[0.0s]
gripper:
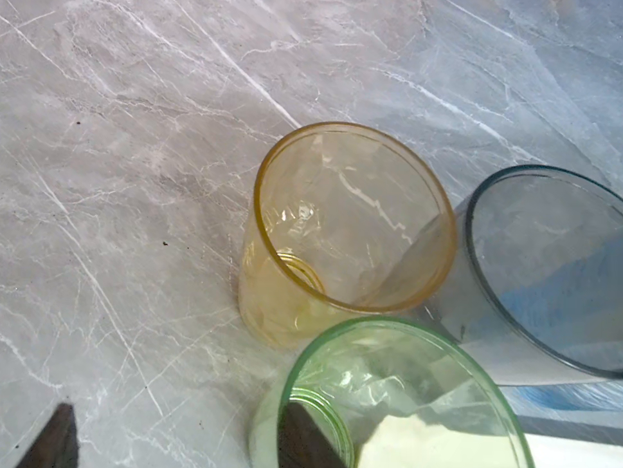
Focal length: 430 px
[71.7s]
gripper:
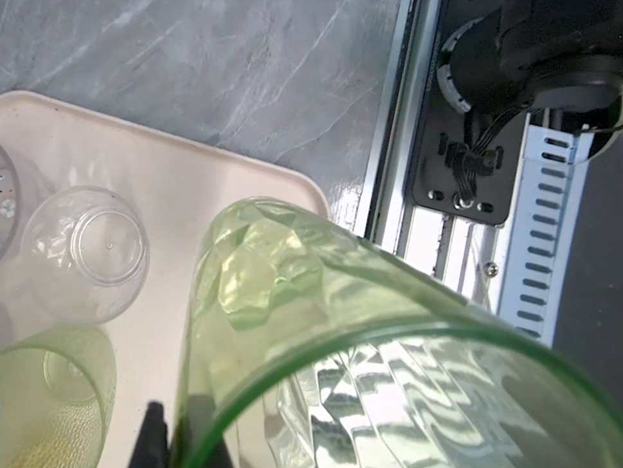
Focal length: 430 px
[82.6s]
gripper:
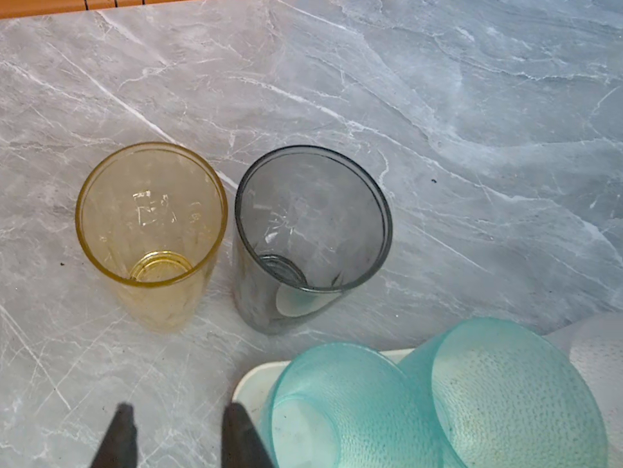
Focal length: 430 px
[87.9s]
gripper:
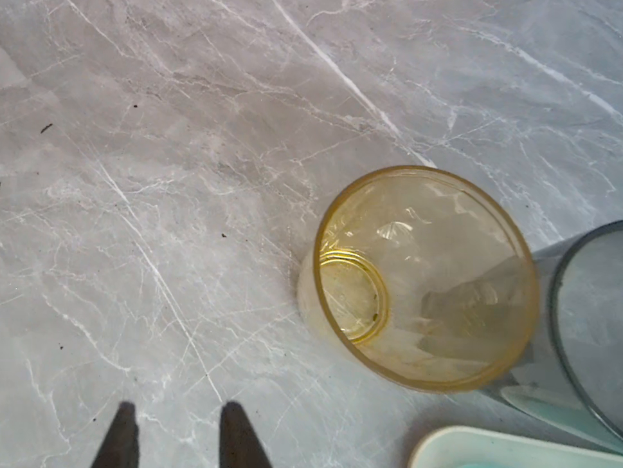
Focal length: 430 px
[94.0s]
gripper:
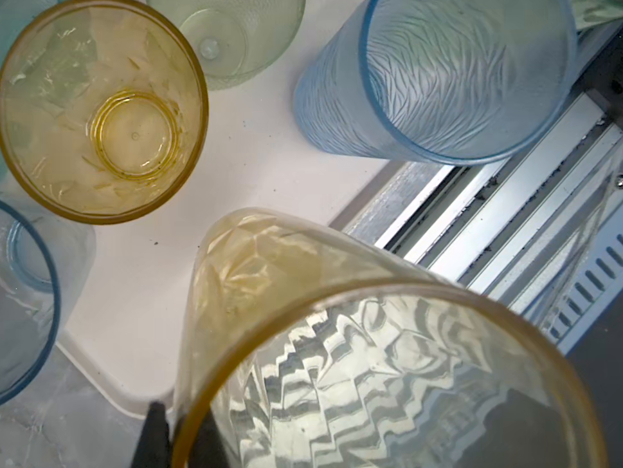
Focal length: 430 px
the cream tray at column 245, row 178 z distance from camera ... 30.5 centimetres
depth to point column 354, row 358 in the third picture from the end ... 24.2 centimetres
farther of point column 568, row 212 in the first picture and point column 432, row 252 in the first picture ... point column 568, row 212 in the first picture
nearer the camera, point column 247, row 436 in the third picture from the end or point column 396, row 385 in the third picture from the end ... point column 247, row 436 in the third picture from the end
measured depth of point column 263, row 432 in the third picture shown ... 21.9 centimetres
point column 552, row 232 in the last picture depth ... 37.8 centimetres
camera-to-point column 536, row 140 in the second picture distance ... 37.7 centimetres
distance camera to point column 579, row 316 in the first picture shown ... 25.9 centimetres
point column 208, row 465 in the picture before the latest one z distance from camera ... 29.2 centimetres
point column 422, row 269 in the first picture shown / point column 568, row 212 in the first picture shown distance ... 8.1 centimetres
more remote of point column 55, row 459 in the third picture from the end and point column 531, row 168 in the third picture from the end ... point column 531, row 168 in the third picture from the end
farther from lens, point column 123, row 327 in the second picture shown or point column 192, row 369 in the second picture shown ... point column 123, row 327 in the second picture shown
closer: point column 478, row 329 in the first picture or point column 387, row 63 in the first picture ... point column 478, row 329 in the first picture
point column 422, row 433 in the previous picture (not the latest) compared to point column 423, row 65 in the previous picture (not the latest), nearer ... point column 422, row 433 in the previous picture (not the latest)
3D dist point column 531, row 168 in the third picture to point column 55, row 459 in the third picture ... 47.3 centimetres
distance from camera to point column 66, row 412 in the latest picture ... 29.1 centimetres
